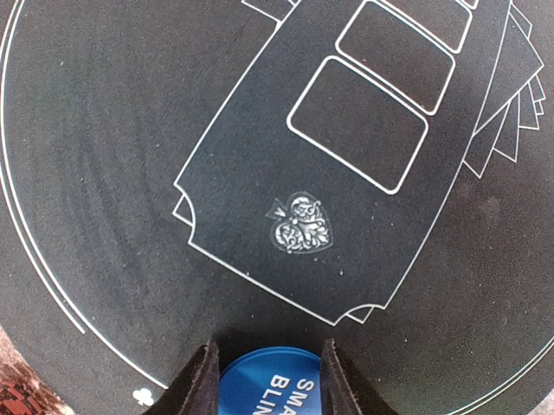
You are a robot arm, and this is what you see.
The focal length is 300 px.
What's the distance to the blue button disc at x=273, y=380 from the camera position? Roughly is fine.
9 cm
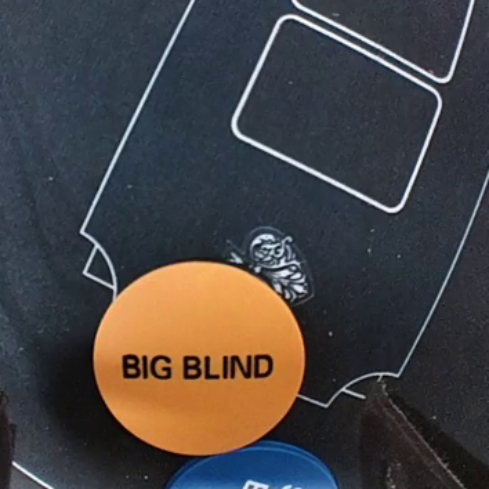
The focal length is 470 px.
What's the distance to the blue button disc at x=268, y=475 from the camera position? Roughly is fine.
10 cm
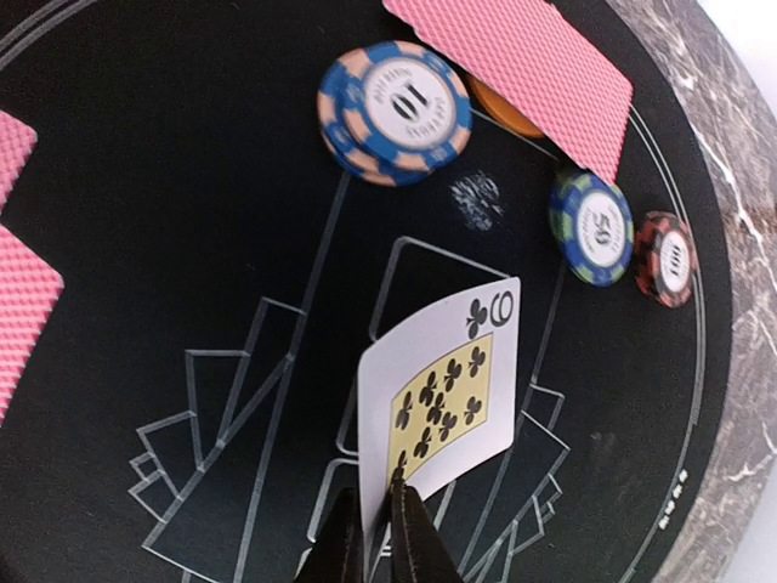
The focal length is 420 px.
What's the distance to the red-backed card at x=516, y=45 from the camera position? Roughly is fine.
13 cm
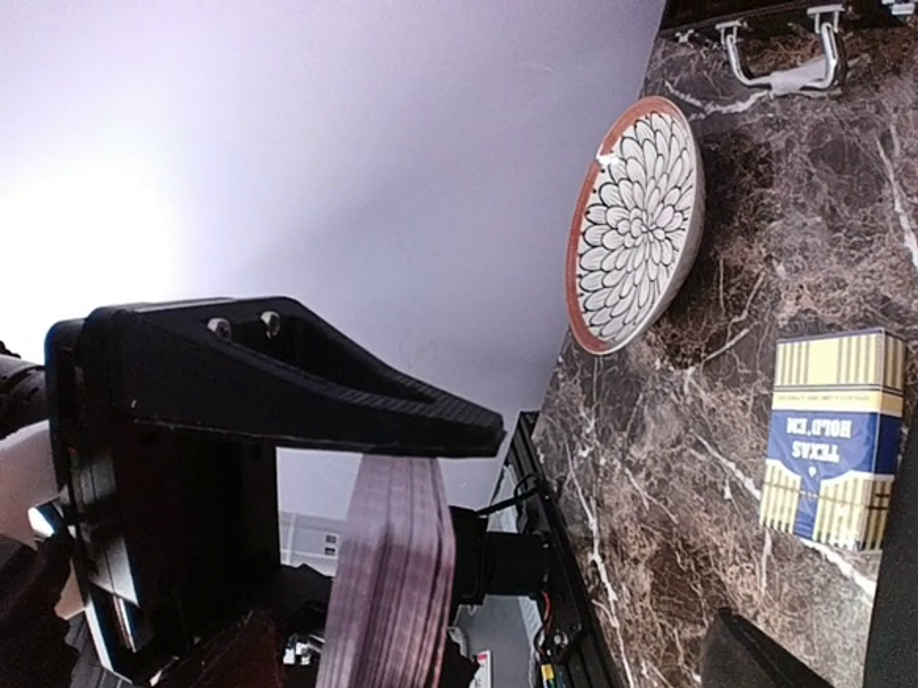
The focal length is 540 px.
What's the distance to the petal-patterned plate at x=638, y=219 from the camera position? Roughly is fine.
42 cm
